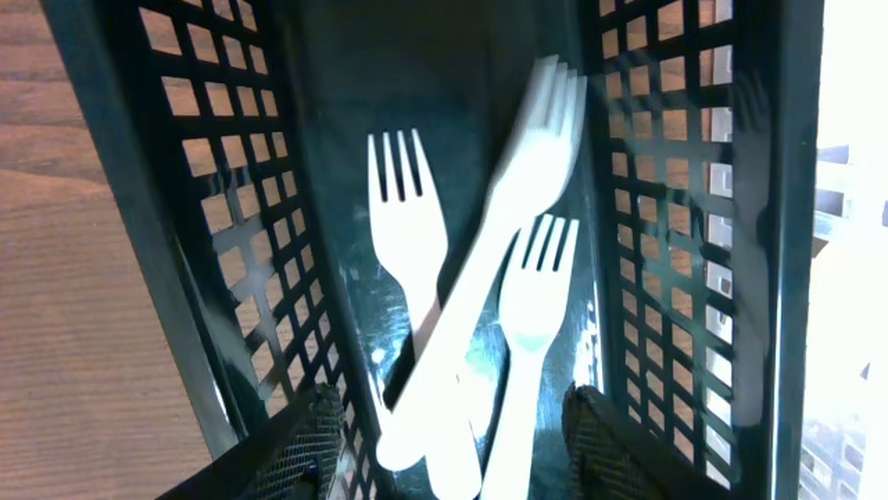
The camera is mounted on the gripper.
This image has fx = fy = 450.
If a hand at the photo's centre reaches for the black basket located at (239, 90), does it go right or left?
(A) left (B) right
(A)

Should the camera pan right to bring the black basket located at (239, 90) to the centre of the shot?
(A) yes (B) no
(B)

